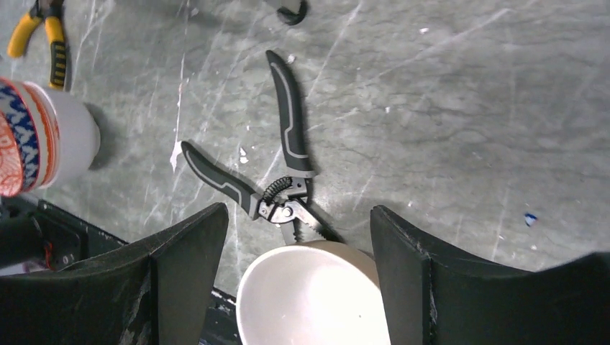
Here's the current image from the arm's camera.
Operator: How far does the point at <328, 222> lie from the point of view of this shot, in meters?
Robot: Around 0.247 meters.
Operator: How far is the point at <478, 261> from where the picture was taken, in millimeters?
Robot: Looks like 79 millimeters.
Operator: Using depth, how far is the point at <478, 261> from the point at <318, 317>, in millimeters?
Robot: It comes to 208 millimeters.
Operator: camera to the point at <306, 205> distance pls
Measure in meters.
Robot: 0.250 meters or so.
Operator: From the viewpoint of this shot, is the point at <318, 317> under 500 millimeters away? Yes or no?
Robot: yes
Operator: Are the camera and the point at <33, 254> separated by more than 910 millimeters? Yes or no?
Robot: no
